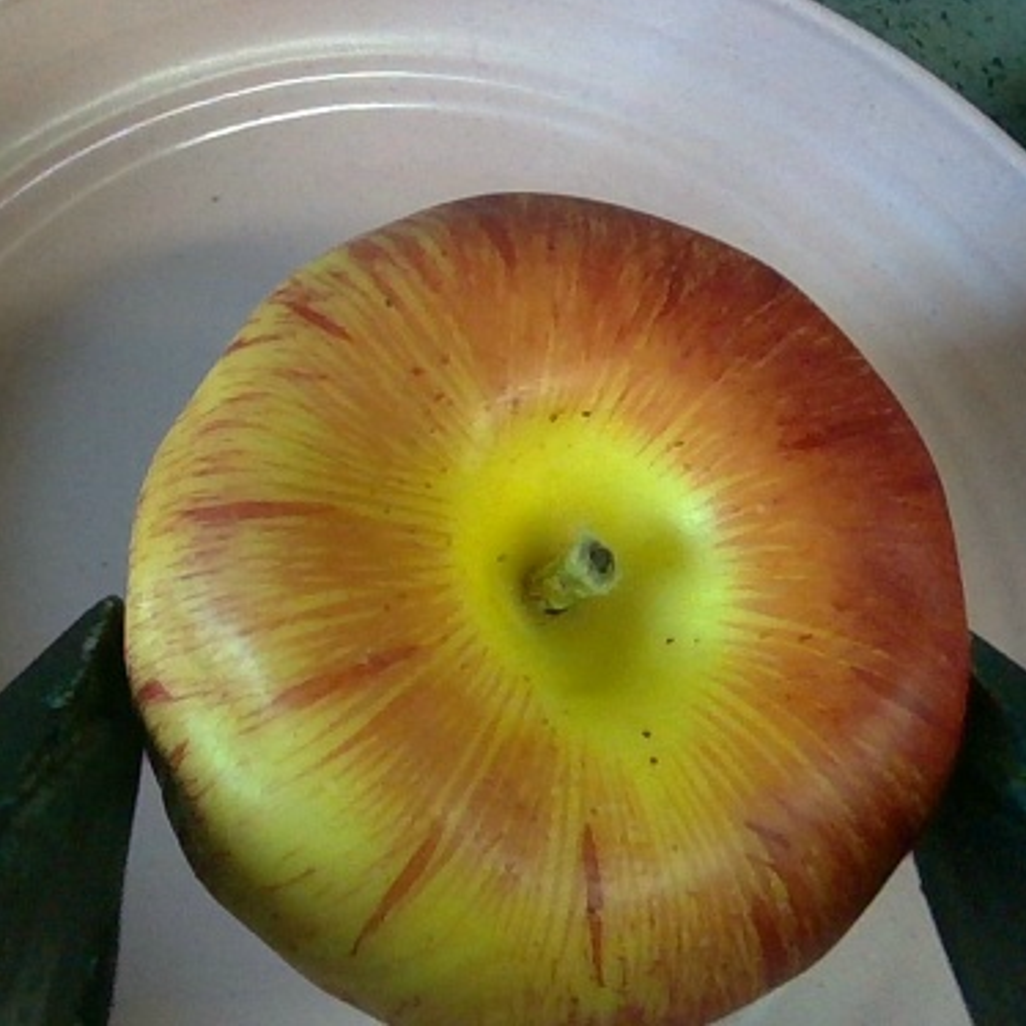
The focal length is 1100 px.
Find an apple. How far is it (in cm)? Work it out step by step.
Position in the image: (547, 648)
Opposite edges: (127, 610), (964, 610)
Span in the image = 964 − 127 = 837 px
Actual span ≈ 6.2 cm
Depth = focal length × actual span / span in the image = 1100 × 6.2 / 837 = 8.1 cm
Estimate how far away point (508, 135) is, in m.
0.165
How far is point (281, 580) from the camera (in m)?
0.075
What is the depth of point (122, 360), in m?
0.151
